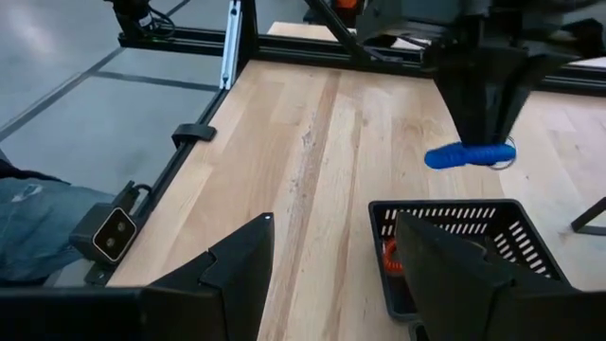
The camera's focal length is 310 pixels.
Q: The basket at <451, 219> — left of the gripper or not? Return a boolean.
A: false
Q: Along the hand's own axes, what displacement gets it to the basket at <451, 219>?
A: right: 0.142m, down: 0.102m, forward: 0.185m
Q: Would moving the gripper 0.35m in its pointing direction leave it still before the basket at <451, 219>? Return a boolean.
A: false
